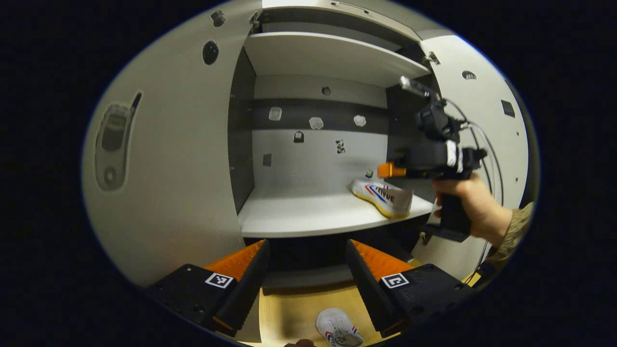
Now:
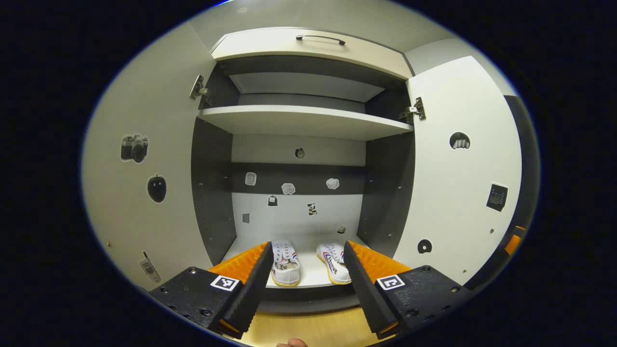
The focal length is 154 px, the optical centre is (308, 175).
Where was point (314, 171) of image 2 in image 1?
[341, 108]
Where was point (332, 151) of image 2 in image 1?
[358, 90]
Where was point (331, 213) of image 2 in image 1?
[359, 152]
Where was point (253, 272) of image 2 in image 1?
on the gripper
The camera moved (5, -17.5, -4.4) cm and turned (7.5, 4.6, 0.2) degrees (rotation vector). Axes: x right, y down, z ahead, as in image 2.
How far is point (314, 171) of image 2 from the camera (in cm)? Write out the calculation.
Same point in image 1: (341, 108)
Lens distortion: too large to triangulate
Estimated depth ≈ 52.9 cm
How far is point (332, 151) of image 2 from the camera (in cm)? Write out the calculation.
Same point in image 1: (358, 90)
Lens distortion: too large to triangulate
Estimated depth ≈ 52.7 cm
